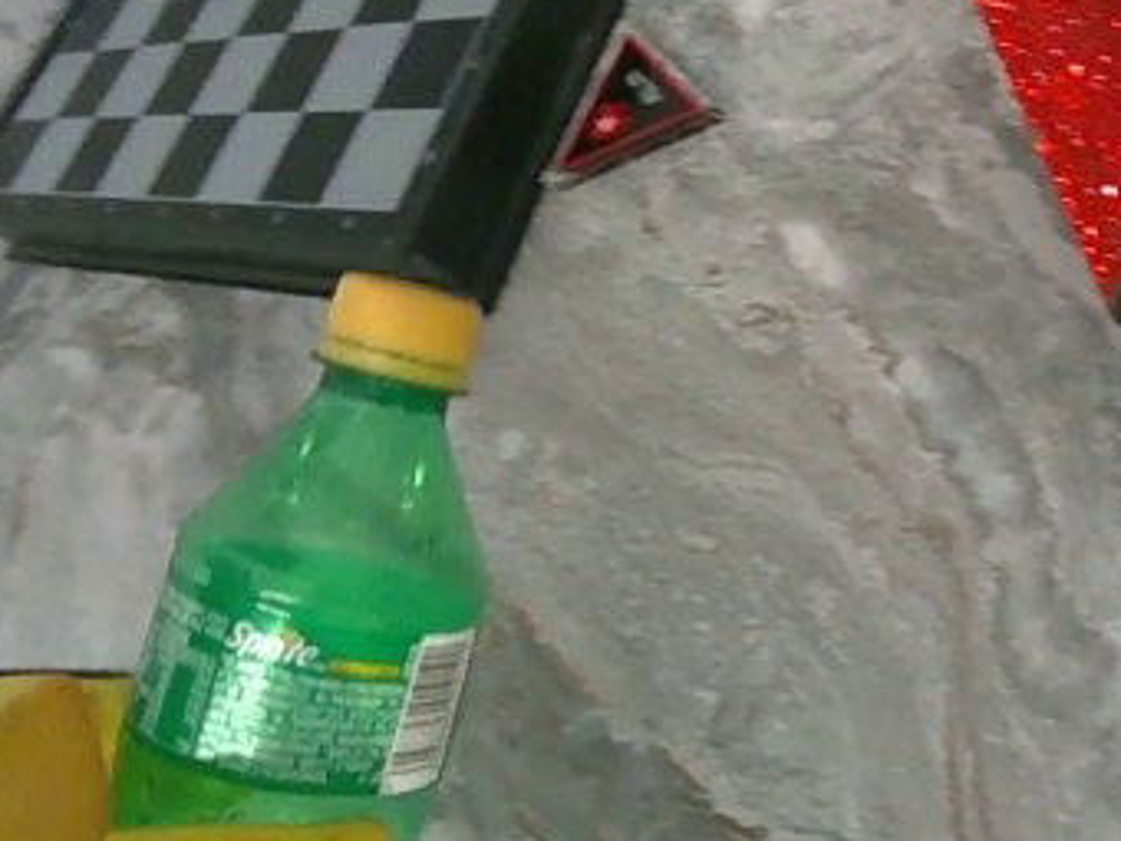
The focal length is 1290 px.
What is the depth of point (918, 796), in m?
0.287
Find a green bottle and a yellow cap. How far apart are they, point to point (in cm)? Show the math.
Green bottle: pixel (301, 674), depth ~ 23.0 cm
Yellow cap: pixel (397, 328), depth ~ 24.9 cm
Gap across the image ~ 6.2 cm
Depth gap = 24.9 - 23.0 = 1.9 cm
Distance = sqrt(gap across the image**2 + depth gap**2) = sqrt(6.2**2 + 1.9**2) = 6.5 cm
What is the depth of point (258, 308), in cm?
51.5
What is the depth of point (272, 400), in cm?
48.1
